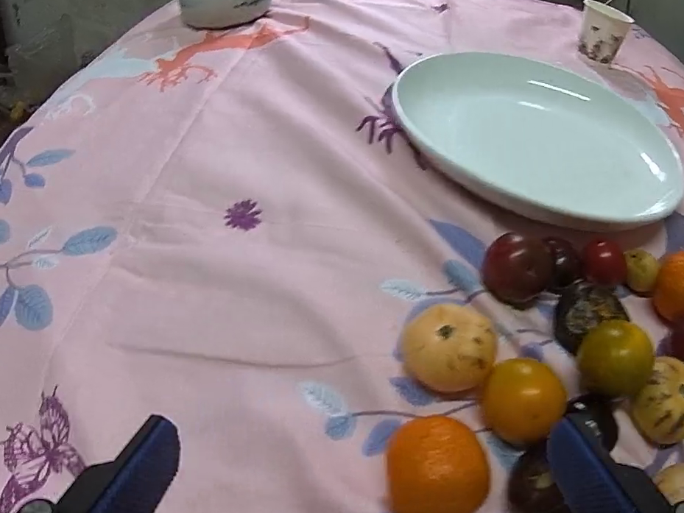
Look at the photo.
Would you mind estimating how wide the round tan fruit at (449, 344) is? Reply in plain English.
Approximately 45 millimeters.
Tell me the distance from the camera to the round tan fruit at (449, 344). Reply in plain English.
It's about 196 millimeters away.
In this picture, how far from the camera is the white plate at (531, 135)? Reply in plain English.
Roughly 357 millimeters.
